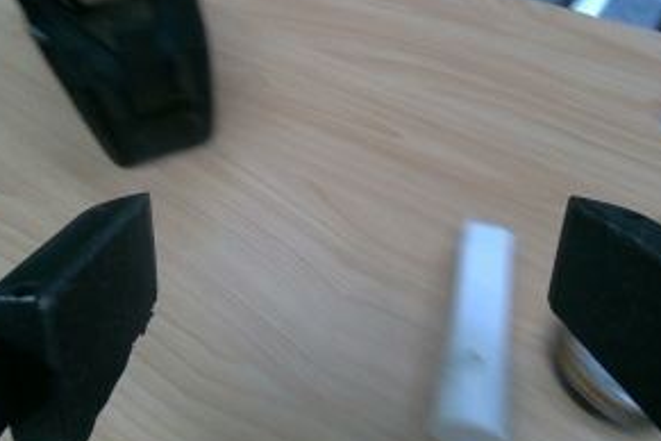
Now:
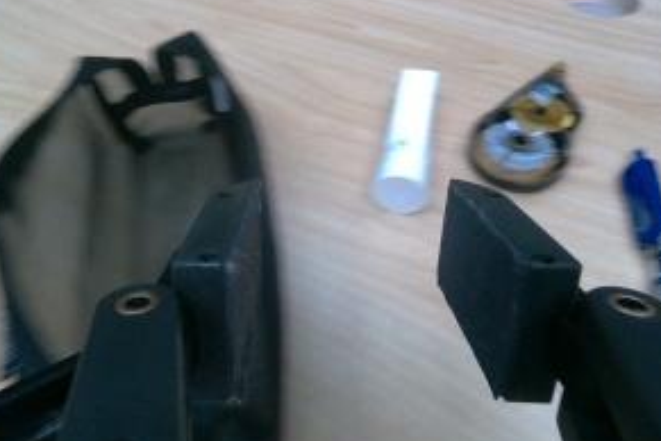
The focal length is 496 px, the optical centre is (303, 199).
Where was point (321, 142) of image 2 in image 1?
[355, 314]
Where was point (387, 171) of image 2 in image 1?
[457, 409]
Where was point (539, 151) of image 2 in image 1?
hidden
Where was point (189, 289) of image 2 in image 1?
on the gripper
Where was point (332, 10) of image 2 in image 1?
[370, 108]
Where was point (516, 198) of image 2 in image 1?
[625, 440]
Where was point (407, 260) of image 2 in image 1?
out of view
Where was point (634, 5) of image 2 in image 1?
out of view
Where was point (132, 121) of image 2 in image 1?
hidden
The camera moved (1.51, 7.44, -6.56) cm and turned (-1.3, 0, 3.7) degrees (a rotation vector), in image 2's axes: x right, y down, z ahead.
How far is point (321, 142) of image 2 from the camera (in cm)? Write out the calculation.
Same point in image 1: (355, 314)
Lens distortion: small
With the camera's turn undone = (355, 314) rotated by (1.3, 0, -3.7) degrees = (362, 299)
Shift in y = 299 - 142 = 157 px
Pixels from centre = 299 - 199 = 100 px
Depth = (focal length * move down - pixels from centre * move ahead) / shift = (496 * 7.44 - 100 * (-6.56)) / 157 = (3690.24 - (-656)) / 157 = 4346.24 / 157 = 27.7 cm
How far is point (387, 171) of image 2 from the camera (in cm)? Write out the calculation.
Same point in image 1: (457, 409)
Lens distortion: small
With the camera's turn undone = (457, 409) rotated by (1.3, 0, -3.7) degrees = (468, 386)
Shift in y = 386 - 171 = 215 px
Pixels from centre = 386 - 199 = 187 px
Depth = (focal length * move down - pixels from centre * move ahead) / shift = (496 * 7.44 - 187 * (-6.56)) / 215 = (3690.24 - (-1226.72)) / 215 = 4916.96 / 215 = 22.9 cm
